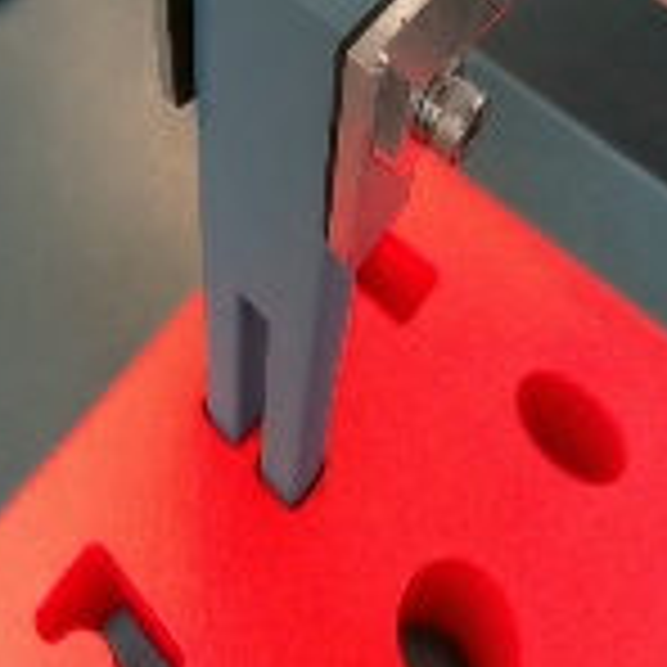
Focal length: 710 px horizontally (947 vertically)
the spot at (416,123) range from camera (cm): 11.0
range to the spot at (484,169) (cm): 36.1
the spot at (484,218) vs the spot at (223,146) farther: spot at (484,218)
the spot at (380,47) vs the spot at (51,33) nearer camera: spot at (380,47)
